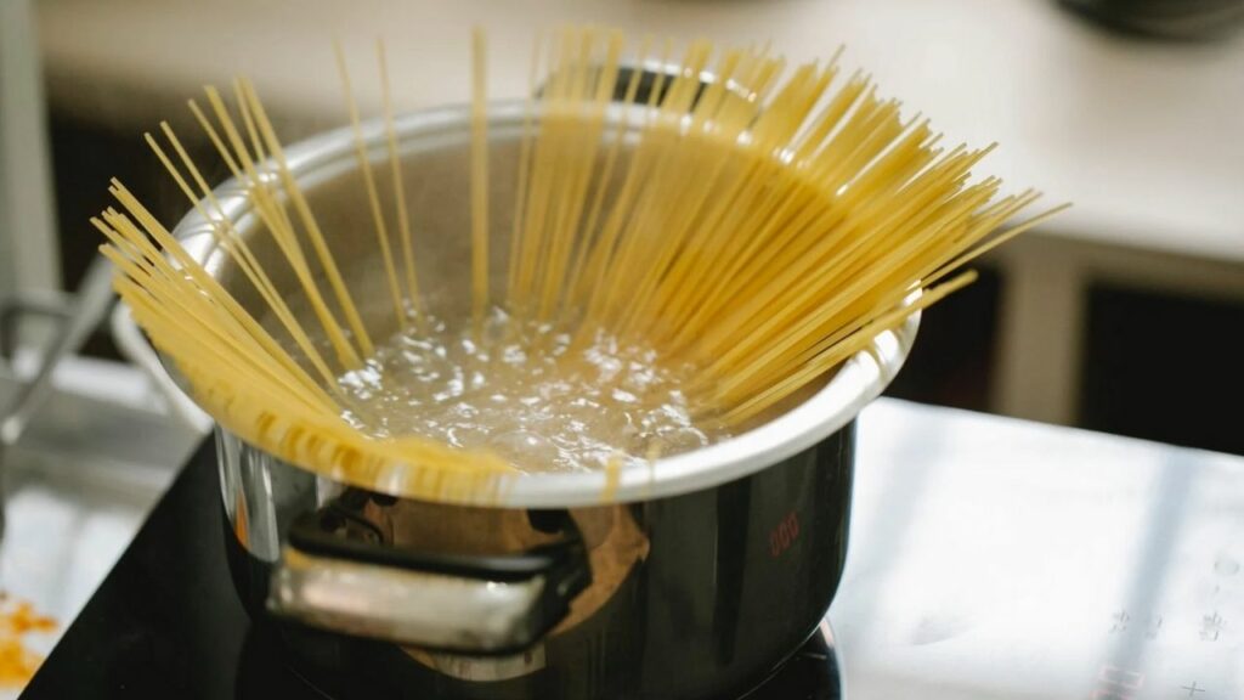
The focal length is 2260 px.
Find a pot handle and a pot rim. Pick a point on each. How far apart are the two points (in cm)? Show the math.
Pot handle: pixel (424, 587), depth ~ 65.7 cm
Pot rim: pixel (625, 481), depth ~ 65.7 cm
Difference in the image plane ~ 6.6 cm
Depth difference = 65.7 - 65.7 = 0.0 cm
Straight-line distance = sqrt(difference in the image plane**2 + depth difference**2) = sqrt(6.6**2 + 0.0**2) = 6.6 cm
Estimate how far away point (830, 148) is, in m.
0.803
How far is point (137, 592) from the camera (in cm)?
81.2
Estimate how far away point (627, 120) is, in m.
0.866
